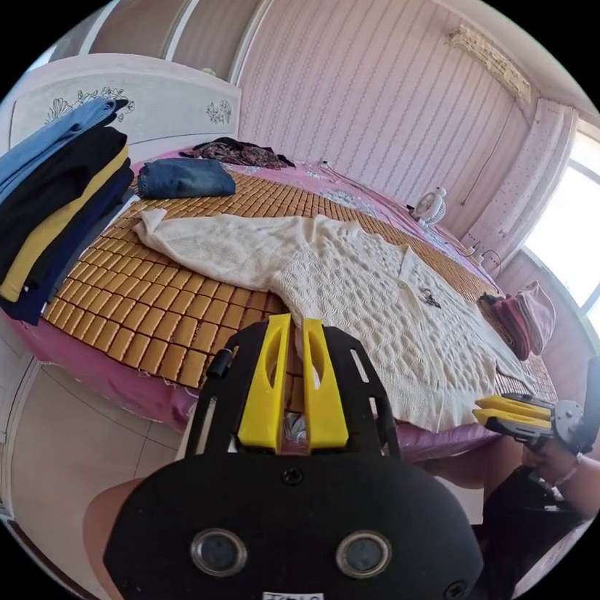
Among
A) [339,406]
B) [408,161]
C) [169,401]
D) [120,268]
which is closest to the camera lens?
[339,406]

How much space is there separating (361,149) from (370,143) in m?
0.12

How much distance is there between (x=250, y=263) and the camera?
37.7 cm

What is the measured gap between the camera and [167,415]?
0.734 feet

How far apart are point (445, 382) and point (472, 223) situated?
2861 mm

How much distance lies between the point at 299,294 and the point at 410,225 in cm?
126.7

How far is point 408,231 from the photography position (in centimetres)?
107.3

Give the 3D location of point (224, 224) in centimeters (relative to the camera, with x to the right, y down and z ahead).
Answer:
(-17.9, -18.2, 45.4)

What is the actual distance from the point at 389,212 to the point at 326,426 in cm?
151.4

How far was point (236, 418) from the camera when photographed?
0.06 metres

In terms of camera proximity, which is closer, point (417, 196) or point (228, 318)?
point (228, 318)

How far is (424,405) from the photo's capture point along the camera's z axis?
0.27 m

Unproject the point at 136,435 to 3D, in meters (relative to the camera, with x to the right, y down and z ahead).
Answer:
(-0.625, 0.500, 0.512)

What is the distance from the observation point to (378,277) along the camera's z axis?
0.49m

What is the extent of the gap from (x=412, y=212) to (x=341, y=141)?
104.1 centimetres

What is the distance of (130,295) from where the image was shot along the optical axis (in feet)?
0.84

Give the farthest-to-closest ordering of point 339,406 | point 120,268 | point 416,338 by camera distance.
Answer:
point 416,338 → point 120,268 → point 339,406

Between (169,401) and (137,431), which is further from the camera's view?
(137,431)

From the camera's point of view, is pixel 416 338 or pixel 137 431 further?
pixel 137 431

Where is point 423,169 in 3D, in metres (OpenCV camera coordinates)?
(1.350, -1.466, 1.767)

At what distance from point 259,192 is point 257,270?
523mm

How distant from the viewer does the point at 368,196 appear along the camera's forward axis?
143.2 cm

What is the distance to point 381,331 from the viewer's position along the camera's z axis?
13.82 inches
